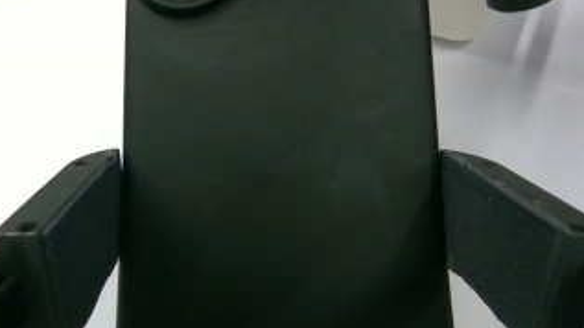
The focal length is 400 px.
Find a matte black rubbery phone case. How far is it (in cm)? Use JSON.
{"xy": [284, 253], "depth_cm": 8.6}
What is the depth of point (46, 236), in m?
0.064
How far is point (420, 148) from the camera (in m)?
0.086
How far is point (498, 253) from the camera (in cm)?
7.1
